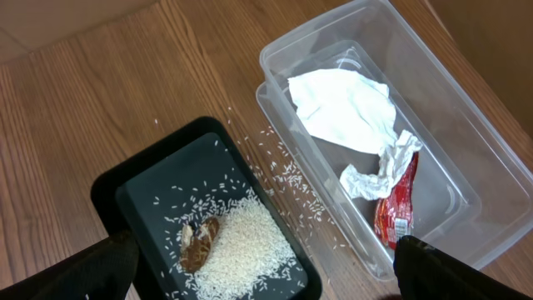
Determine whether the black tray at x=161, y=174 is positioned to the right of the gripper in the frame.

No.

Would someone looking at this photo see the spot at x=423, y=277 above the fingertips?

No.

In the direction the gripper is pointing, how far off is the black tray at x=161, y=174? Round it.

Approx. 0.25 meters.

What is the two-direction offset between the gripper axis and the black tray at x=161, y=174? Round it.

0.15 meters left / 0.12 meters down.

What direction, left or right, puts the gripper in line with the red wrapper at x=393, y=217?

Right.

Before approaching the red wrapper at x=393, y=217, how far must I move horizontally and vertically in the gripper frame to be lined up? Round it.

0.17 meters right / 0.16 meters down.

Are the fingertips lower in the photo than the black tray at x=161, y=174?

Yes.

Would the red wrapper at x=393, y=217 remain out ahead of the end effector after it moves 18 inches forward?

No.

